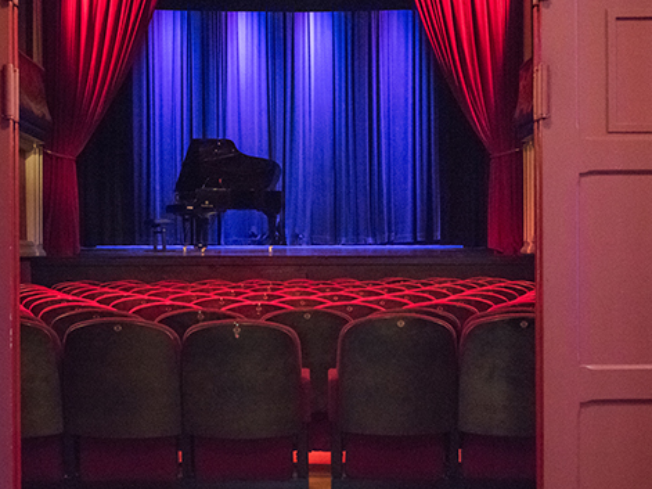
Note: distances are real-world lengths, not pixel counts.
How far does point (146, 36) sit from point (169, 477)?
8926 millimetres

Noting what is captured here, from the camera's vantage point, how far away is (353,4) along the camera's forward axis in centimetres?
1167

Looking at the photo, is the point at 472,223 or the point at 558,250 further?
the point at 472,223

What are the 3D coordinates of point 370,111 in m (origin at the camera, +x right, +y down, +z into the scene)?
(0.63, -1.89, 12.59)

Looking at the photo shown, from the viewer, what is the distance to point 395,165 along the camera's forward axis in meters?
12.6

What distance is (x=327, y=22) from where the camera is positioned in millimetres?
12524

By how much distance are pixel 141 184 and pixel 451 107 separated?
4381 mm

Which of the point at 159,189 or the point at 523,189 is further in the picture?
the point at 159,189

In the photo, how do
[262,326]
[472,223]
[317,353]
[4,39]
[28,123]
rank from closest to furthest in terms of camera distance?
1. [4,39]
2. [262,326]
3. [317,353]
4. [28,123]
5. [472,223]

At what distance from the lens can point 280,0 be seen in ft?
37.9

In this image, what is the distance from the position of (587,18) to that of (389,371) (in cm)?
140

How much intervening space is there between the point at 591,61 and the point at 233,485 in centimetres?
187

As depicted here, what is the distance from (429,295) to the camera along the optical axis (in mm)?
4667

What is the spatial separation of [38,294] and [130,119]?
7.41 metres

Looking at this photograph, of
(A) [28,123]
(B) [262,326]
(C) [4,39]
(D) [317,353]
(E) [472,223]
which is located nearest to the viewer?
(C) [4,39]

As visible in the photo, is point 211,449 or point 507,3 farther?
point 507,3

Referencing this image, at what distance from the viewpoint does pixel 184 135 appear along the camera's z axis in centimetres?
1239

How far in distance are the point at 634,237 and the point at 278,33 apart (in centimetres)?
1093

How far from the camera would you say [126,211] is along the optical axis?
11923 mm

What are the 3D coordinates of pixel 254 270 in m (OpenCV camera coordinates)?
(-0.62, 0.23, 7.59)

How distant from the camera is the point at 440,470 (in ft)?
10.3

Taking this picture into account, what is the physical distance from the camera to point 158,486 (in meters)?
3.08

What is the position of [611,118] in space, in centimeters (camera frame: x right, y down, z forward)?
(65, -29, 205)
